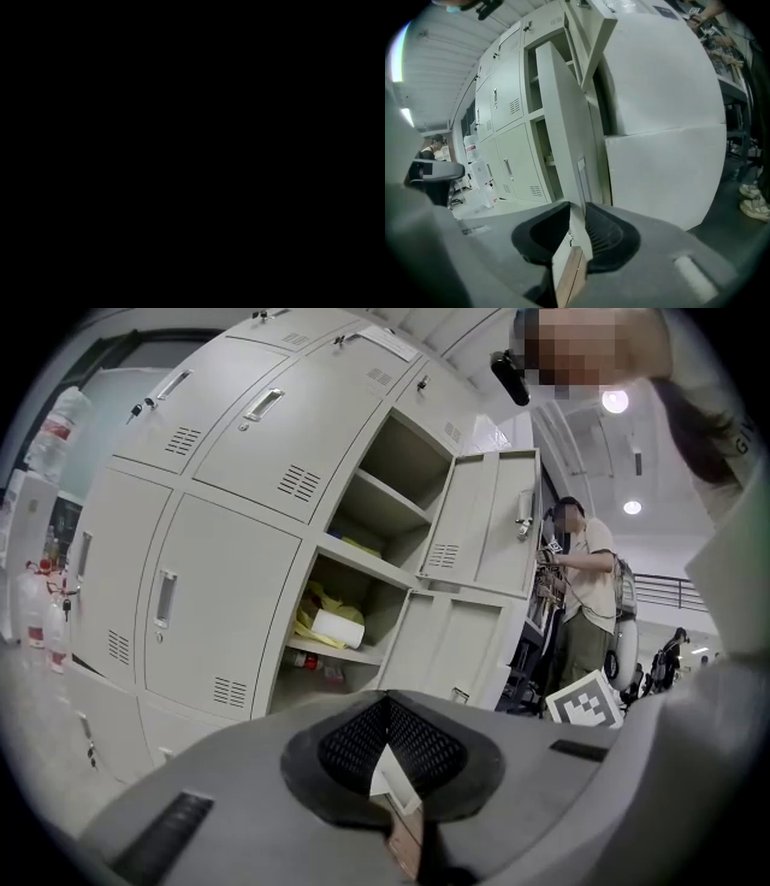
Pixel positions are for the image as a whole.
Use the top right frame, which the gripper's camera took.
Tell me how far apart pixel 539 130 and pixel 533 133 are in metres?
0.051

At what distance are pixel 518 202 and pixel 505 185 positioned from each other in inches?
5.87

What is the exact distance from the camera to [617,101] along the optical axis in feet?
0.826

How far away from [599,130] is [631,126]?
9.7cm

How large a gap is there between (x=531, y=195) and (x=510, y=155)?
0.838 feet

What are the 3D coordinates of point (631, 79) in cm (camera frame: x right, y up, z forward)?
(15.2, 20.9, 20.0)

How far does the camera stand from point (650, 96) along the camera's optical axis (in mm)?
198

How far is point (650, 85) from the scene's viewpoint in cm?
18.8

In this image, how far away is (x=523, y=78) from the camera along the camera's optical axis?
339 millimetres

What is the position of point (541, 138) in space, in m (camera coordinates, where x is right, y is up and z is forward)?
(-0.182, 0.079, 0.453)

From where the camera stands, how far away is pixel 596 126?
0.281 metres

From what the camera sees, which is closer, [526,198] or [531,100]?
[531,100]

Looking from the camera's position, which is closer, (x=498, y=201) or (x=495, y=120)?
(x=495, y=120)

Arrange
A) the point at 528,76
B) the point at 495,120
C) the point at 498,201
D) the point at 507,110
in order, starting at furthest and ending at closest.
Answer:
the point at 498,201 > the point at 495,120 > the point at 507,110 > the point at 528,76

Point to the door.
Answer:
(565, 139)

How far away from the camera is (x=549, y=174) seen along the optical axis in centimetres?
45.8

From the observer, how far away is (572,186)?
103 mm

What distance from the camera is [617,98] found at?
0.792 ft
